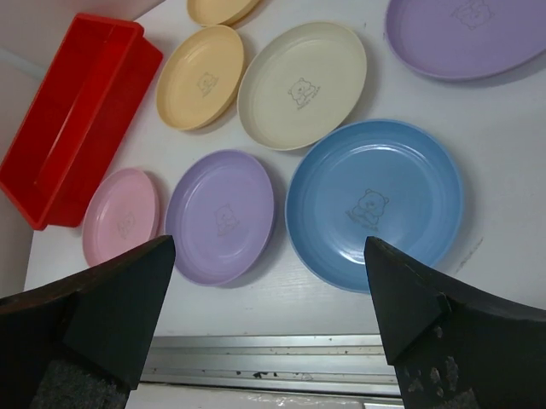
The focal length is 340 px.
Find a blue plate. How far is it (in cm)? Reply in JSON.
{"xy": [378, 178], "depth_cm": 39.3}
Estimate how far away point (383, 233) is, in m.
0.376
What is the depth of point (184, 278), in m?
0.480
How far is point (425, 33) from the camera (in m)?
0.408
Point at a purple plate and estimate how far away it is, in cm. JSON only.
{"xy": [220, 212], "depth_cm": 50.2}
